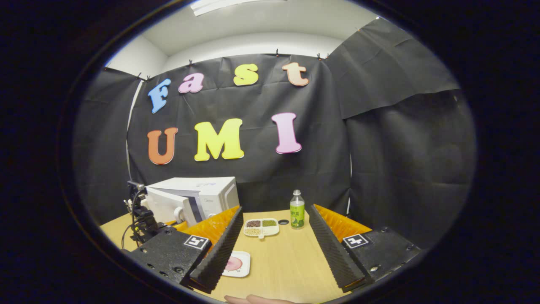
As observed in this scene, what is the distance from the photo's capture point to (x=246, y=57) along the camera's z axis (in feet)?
2.749

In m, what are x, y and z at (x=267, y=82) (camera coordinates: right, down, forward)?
(-0.020, -0.592, 0.860)

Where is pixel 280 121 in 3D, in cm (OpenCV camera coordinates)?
(6.9, -24.0, 83.8)

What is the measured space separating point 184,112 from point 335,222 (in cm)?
106.6

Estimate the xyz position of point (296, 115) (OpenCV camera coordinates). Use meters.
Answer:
(0.176, -0.291, 0.842)

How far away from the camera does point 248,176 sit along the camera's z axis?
32.33 inches

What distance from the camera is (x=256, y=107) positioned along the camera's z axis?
0.857 metres

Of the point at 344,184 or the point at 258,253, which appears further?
the point at 344,184

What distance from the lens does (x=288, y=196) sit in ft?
2.740

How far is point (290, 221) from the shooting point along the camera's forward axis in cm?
57.5

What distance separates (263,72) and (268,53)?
290mm

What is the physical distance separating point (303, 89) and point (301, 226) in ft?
3.186

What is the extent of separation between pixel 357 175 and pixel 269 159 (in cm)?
60.6

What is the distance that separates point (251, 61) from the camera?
848mm

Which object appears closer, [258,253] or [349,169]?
[258,253]

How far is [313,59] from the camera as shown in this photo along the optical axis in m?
0.876

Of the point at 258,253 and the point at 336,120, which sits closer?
the point at 258,253

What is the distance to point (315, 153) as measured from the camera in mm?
857

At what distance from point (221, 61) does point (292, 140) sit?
94.4 cm

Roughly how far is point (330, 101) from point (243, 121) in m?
0.648

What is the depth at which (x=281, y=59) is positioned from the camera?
873 mm
